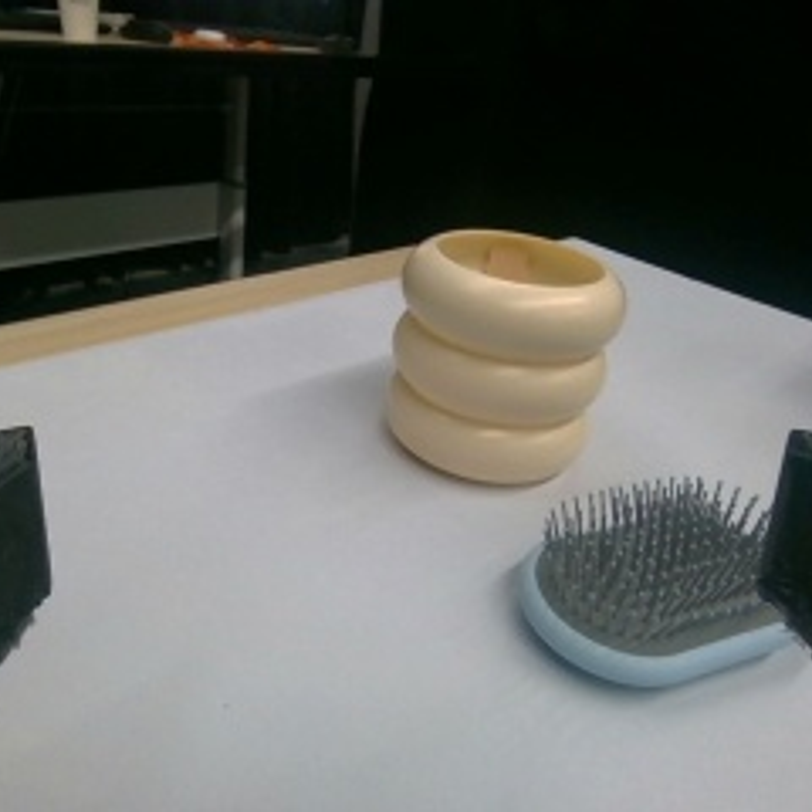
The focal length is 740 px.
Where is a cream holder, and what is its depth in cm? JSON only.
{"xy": [509, 323], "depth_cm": 30.3}
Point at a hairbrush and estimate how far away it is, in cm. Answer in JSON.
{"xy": [644, 607], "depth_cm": 25.2}
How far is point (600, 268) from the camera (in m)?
0.335
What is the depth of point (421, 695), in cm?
24.2
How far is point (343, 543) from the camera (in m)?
0.304
